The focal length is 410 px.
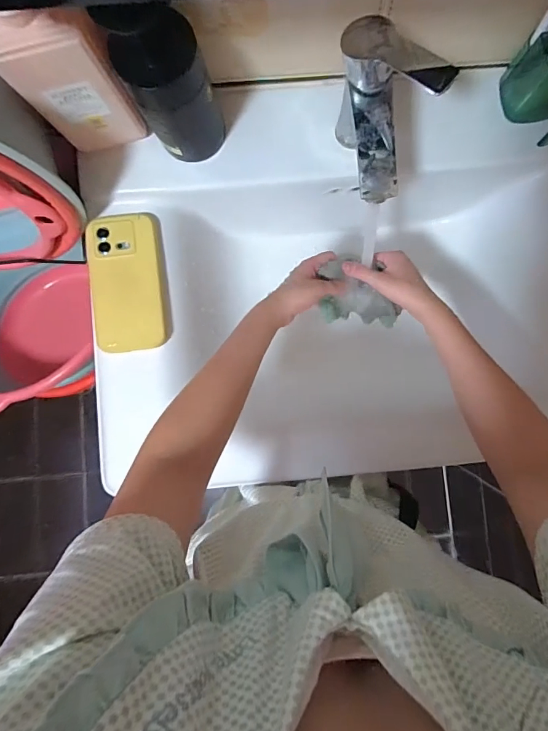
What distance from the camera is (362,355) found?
0.614 meters

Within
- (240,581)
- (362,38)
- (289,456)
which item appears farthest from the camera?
(289,456)

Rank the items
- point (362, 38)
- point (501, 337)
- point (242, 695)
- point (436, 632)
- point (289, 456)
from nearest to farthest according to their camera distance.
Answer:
point (242, 695)
point (436, 632)
point (362, 38)
point (289, 456)
point (501, 337)

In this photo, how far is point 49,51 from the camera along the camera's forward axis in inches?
13.77

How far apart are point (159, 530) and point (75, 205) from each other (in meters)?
0.390

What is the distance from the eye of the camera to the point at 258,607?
0.265 metres

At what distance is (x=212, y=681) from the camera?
0.718 ft

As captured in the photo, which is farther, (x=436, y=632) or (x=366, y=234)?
(x=366, y=234)

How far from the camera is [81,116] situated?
0.433m

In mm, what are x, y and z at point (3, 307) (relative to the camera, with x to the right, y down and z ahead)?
(-565, -133, 899)

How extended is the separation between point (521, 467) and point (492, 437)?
1.46 inches

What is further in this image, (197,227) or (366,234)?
(197,227)

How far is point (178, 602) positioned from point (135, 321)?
14.69 inches

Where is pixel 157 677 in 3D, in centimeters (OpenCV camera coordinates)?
(-5.0, 13.6, 19.8)

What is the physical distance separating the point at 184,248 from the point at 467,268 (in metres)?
0.426

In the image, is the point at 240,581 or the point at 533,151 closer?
the point at 240,581

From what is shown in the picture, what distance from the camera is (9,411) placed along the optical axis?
151.4 cm

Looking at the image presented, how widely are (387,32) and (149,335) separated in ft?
1.354

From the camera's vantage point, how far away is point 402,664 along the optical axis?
0.210 m

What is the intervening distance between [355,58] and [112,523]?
17.15 inches

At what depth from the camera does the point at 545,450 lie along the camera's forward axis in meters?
0.362

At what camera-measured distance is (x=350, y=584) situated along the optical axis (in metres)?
0.260

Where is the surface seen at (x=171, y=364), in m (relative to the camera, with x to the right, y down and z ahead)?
(-0.130, -0.007, 0.540)
